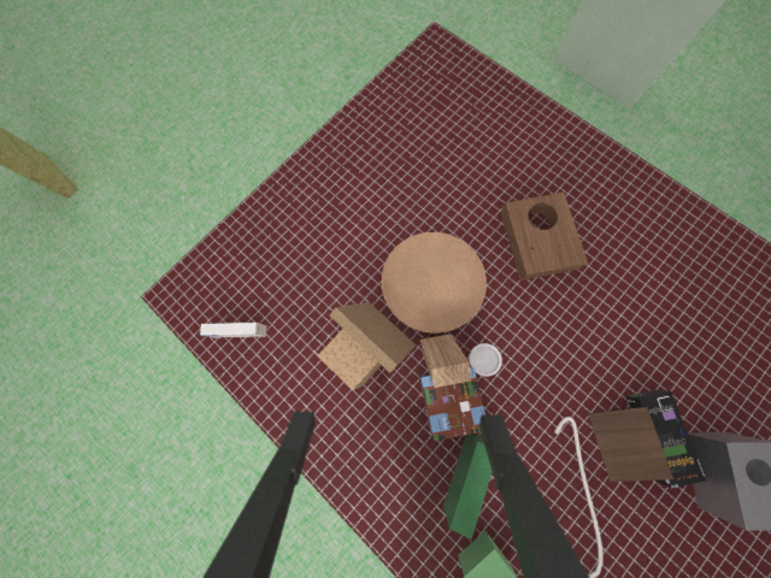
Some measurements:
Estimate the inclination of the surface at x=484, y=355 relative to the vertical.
~89°

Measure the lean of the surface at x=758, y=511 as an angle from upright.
~90°

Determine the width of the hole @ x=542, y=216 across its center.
~4.8 cm

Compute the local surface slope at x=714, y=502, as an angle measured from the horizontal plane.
~90°

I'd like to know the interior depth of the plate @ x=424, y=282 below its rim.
~1.4 cm

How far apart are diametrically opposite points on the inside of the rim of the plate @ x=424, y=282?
~16.7 cm

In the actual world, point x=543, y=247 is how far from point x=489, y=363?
~20.5 cm

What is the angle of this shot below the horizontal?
~77°

